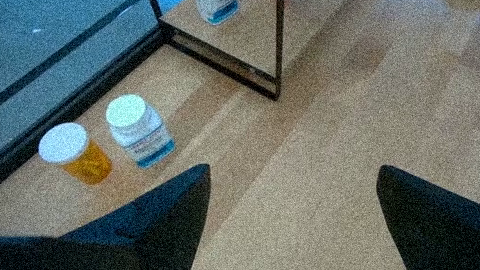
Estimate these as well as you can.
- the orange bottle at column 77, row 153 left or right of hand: Left.
